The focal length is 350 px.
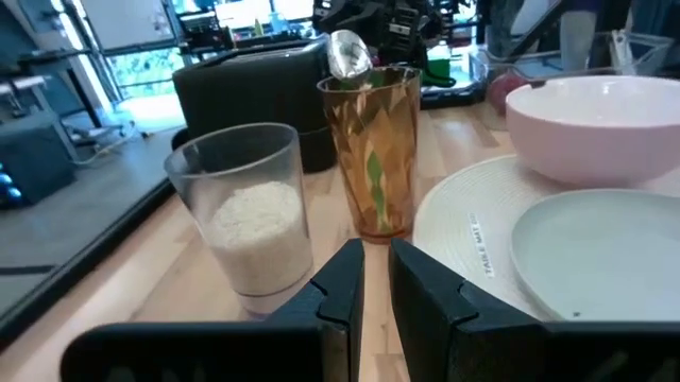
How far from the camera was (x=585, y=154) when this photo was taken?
0.32 meters

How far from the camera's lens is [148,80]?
14.228ft

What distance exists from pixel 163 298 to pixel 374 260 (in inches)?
8.09

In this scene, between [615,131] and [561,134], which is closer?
[615,131]

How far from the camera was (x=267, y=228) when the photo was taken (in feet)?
0.72

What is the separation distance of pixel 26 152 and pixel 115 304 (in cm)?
346.5

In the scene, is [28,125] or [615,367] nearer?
[615,367]

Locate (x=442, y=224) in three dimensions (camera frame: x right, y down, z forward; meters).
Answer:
(0.104, 0.032, 0.361)

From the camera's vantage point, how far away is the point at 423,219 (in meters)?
0.37

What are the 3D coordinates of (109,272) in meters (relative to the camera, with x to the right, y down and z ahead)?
(-0.256, 0.086, 0.373)

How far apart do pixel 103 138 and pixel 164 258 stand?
4538 millimetres

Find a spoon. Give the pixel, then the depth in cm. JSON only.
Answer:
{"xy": [347, 55], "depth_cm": 32.5}

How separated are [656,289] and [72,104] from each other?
4959mm

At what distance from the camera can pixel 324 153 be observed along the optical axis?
0.51 metres

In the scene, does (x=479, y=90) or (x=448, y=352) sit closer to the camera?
(x=448, y=352)

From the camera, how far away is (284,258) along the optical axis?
9.38 inches

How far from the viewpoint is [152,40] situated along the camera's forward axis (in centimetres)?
404.0

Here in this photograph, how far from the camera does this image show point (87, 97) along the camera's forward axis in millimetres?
4020
